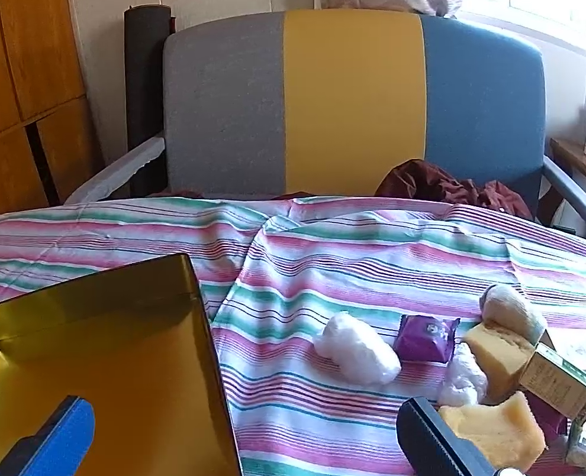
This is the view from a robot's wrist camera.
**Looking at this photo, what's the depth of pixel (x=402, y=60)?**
86.4 cm

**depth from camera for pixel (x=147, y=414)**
25.3 cm

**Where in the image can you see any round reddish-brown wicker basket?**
not in view

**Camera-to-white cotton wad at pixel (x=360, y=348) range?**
27.8 cm

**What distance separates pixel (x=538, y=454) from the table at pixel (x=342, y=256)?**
30.5 cm

